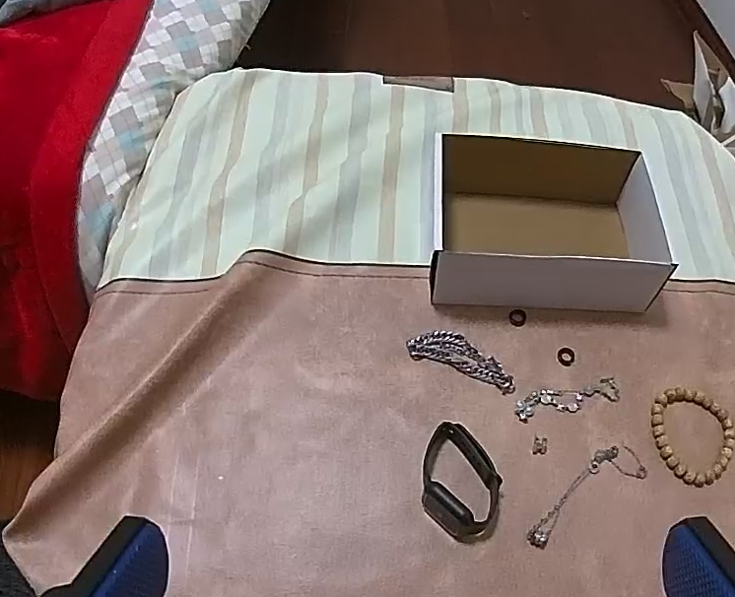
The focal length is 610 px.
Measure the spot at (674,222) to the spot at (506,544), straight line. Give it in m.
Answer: 0.336
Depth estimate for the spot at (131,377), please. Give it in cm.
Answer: 43.4
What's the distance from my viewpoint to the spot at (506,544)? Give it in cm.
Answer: 36.7
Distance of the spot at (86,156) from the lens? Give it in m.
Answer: 0.513
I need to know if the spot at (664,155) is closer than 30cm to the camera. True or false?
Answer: False.
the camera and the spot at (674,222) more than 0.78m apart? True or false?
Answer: False.
